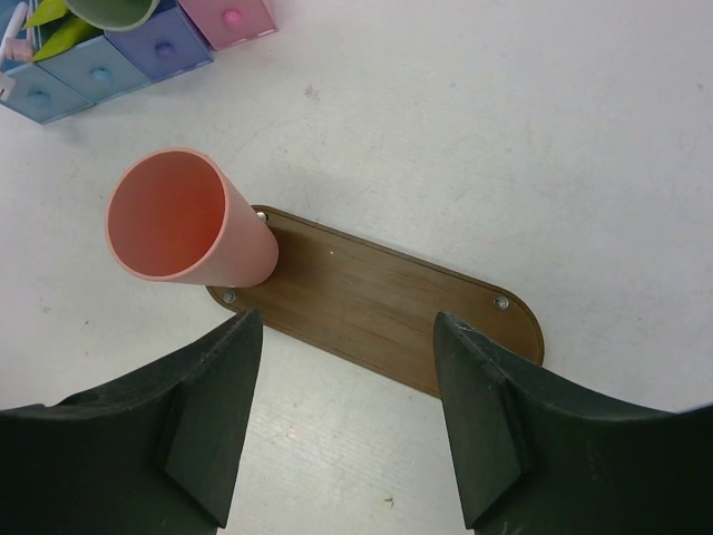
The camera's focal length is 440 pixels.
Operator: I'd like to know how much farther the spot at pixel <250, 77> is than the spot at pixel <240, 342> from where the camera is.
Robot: about 34.2 cm
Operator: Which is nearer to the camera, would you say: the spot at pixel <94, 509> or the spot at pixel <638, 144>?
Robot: the spot at pixel <94, 509>
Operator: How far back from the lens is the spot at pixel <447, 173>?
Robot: about 40.6 cm
